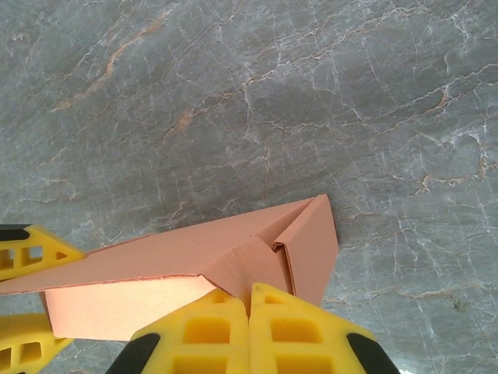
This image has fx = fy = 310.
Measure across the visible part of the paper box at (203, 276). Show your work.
Physical span ~ 17.5 cm
Edge pixels: (48, 313), (337, 245)
Span in pixels = sqrt((337 - 48)**2 + (313 - 245)**2) = 297 px
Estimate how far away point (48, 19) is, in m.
0.349
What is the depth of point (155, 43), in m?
0.284
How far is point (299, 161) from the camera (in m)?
0.225
